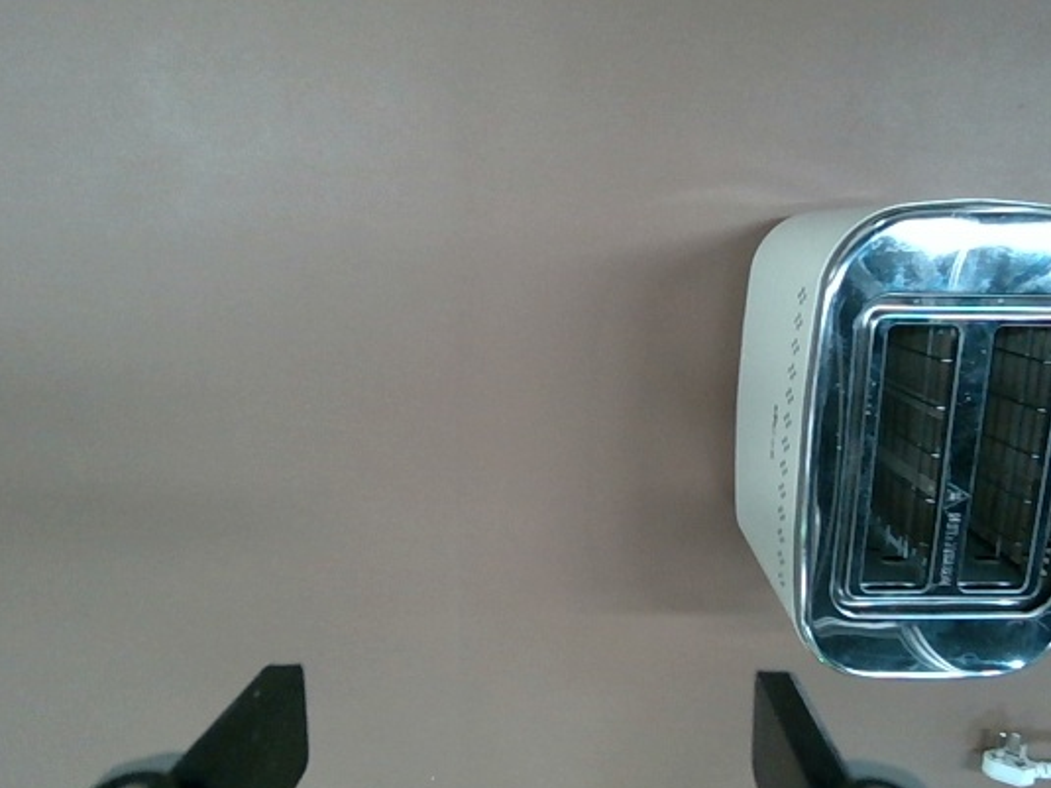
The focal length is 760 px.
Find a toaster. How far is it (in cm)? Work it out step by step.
Position in the image: (932, 346)
Edges: (905, 674), (944, 204)
Size in pixels = √((944 − 905)² + (674 − 204)²) = 472 px
True size ≈ 24.1 cm
Depth = focal length × true size ÷ size in pixels = 760 × 24.1 ÷ 472 = 38.8 cm
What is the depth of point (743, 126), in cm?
50.9
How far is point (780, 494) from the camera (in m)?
0.418
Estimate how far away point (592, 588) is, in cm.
58.2
